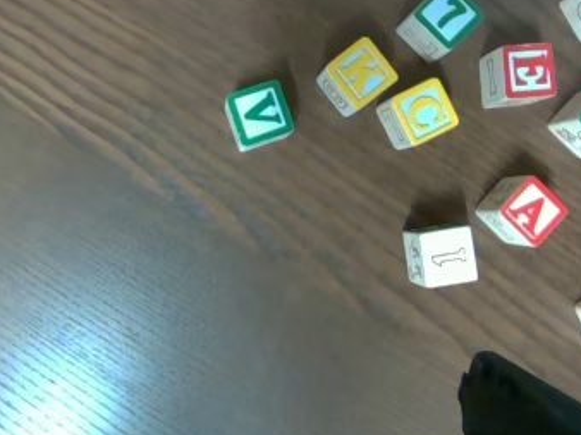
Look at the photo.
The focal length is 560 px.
Operator: Suppose you drive the end effector forward by 0.37m. Would you still come up short of the red-lettered block at x=521, y=212?
Robot: no
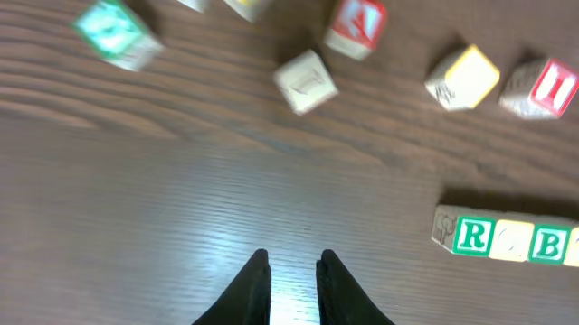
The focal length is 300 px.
Operator: Suppose you drive the end effector forward by 0.075m. Would you still come up short of the pale block at x=302, y=78?
Robot: yes
